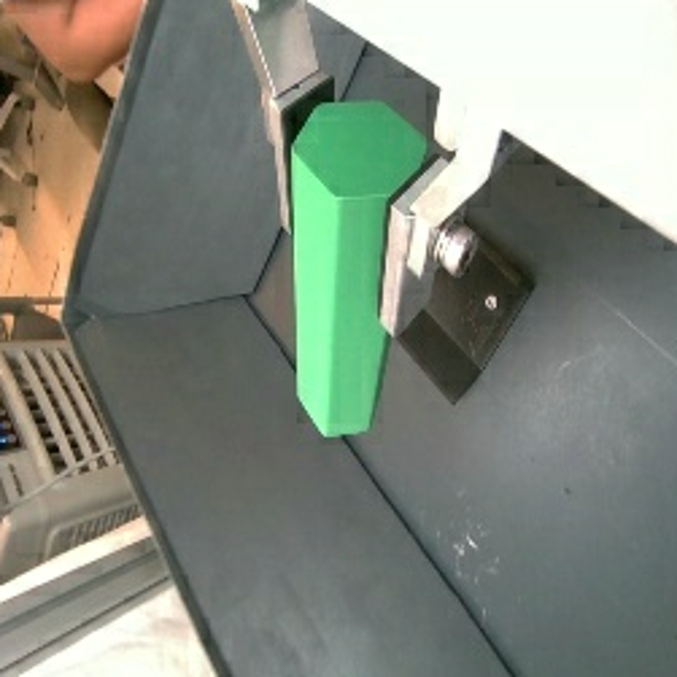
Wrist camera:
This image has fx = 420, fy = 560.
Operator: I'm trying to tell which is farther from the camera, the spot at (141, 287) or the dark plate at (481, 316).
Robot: The spot at (141, 287)
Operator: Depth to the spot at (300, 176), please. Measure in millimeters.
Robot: 124 mm
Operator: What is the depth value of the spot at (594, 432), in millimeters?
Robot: 362 mm
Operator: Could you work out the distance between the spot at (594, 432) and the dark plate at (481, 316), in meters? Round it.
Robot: 0.12 m
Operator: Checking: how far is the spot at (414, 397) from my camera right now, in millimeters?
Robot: 450 mm
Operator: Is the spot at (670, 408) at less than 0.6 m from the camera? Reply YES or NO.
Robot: YES
